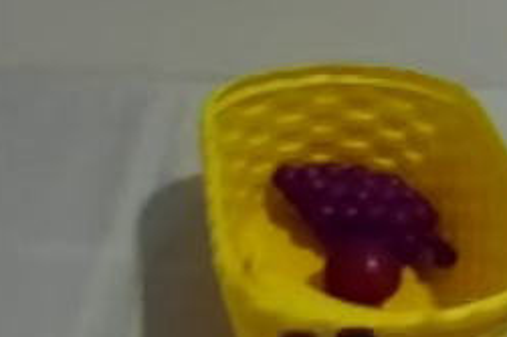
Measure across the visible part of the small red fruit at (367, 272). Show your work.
Physical size: about 5.0 cm
Edge pixels: (325, 262), (400, 281)
Size in pixels = sqrt((400 - 325)^2 + (281 - 262)^2) = 77 px
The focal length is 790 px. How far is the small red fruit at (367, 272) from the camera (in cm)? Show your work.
Distance from the camera = focal length * physical size / size in pixels = 790 * 5.0 / 77 = 51.3 cm
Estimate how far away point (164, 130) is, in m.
0.685
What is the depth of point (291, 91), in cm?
54.5
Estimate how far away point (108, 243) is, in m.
0.569
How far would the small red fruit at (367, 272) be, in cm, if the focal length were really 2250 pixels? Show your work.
Distance from the camera = focal length * physical size / size in pixels = 2250 * 5.0 / 77 = 146.1 cm
